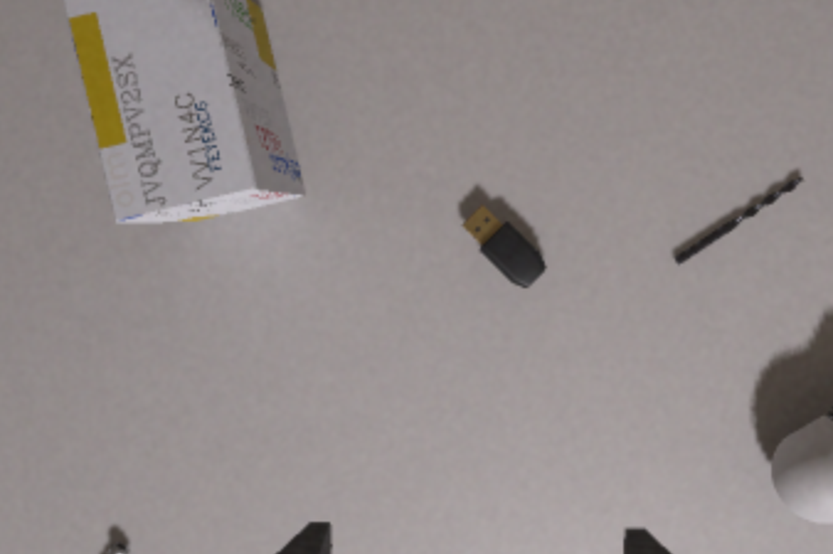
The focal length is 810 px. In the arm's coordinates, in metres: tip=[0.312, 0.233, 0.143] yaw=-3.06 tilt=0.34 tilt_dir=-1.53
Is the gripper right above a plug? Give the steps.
Plug: at (506, 247)
Going straight down, the gripper lands at: (473, 369)
Offset right in the image ≈ 0.012 m
Offset up in the image ≈ 0.051 m
Image right, in the arm's axes = (cos(yaw), sin(yaw)) = (cos(-3.06), sin(-3.06)) = (-0.997, -0.082)
Image up, in the arm's axes = (-sin(yaw), cos(yaw)) = (0.082, -0.997)
Move = offset right × image right + offset up × image up = 0.012 × (-0.997, -0.082) + 0.051 × (0.082, -0.997) = (-0.008, -0.052) m
Goal = tip + move = (0.312, 0.233) + (-0.008, -0.052) = (0.304, 0.181) m
Length of the move = √((-0.008)² + (-0.052)²) = 0.053 m
Lined up (within 0.02 m)? 0.053 ≥ 0.02, so no
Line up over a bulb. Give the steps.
Bulb: at (829, 461)
Going straight down, the gripper lands at: (473, 369)
Offset right in the image ≈ 0.132 m
Offset up in the image ≈ -0.027 m
Image right, in the arm's axes = (cos(yaw), sin(yaw)) = (cos(-3.06), sin(-3.06)) = (-0.997, -0.082)
Image up, in the arm's axes = (-sin(yaw), cos(yaw)) = (0.082, -0.997)
Move = offset right × image right + offset up × image up = 0.132 × (-0.997, -0.082) + (-0.027) × (0.082, -0.997) = (-0.134, 0.016) m
Goal = tip + move = (0.312, 0.233) + (-0.134, 0.016) = (0.178, 0.249) m
Length of the move = √((-0.134)² + 0.016²) = 0.135 m
Lined up before moving (within 0.02 m)? 0.135 ≥ 0.02, so no
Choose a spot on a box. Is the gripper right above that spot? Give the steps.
Box: at (181, 92)
Going straight down, the gripper lands at: (473, 369)
Offset right in the image ≈ -0.094 m
Offset up in the image ≈ 0.102 m
Image right, in the arm's axes = (cos(yaw), sin(yaw)) = (cos(-3.06), sin(-3.06)) = (-0.997, -0.082)
Image up, in the arm's axes = (-sin(yaw), cos(yaw)) = (0.082, -0.997)
Move = offset right × image right + offset up × image up = -0.094 × (-0.997, -0.082) + 0.102 × (0.082, -0.997) = (0.102, -0.094) m
Goal = tip + move = (0.312, 0.233) + (0.102, -0.094) = (0.414, 0.139) m
Length of the move = √(0.102² + (-0.094)²) = 0.139 m
Lined up (within 0.02 m)? 0.139 ≥ 0.02, so no
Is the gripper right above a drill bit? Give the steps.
Drill bit: at (735, 222)
Going straight down, the gripper lands at: (473, 369)
Offset right in the image ≈ 0.106 m
Offset up in the image ≈ 0.062 m
Image right, in the arm's axes = (cos(yaw), sin(yaw)) = (cos(-3.06), sin(-3.06)) = (-0.997, -0.082)
Image up, in the arm's axes = (-sin(yaw), cos(yaw)) = (0.082, -0.997)
Move = offset right × image right + offset up × image up = 0.106 × (-0.997, -0.082) + 0.062 × (0.082, -0.997) = (-0.101, -0.071) m
Goal = tip + move = (0.312, 0.233) + (-0.101, -0.071) = (0.211, 0.162) m
Length of the move = √((-0.101)² + (-0.071)²) = 0.123 m
Lined up (within 0.02 m)? 0.123 ≥ 0.02, so no
